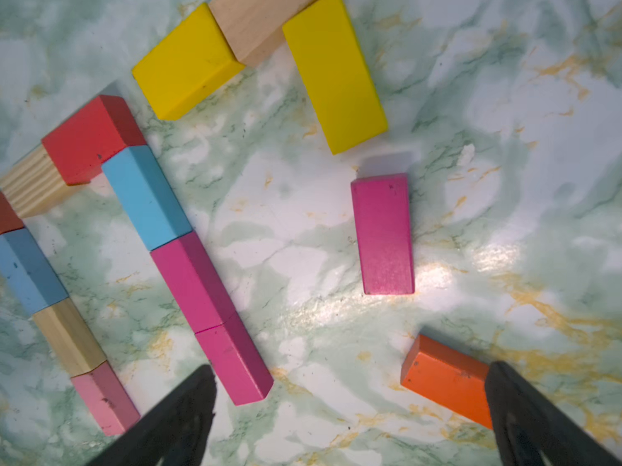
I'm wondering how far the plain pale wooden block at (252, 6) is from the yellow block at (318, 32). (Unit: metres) 0.035
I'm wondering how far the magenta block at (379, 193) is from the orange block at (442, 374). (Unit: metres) 0.105
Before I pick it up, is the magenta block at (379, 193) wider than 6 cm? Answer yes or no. No
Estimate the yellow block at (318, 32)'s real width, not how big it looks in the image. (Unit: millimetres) 30
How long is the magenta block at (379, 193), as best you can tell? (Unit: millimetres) 60
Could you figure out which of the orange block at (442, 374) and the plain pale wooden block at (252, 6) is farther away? orange block
